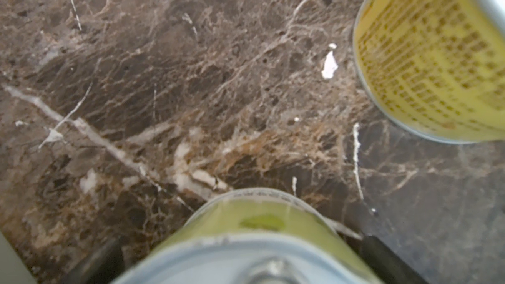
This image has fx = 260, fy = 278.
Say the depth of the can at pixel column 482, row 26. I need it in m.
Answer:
0.052 meters
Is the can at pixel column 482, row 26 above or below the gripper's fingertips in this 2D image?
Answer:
above
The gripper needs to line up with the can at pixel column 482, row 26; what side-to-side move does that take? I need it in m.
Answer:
0.050 meters to the right
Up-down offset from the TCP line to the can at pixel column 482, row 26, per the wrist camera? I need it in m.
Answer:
0.077 meters up
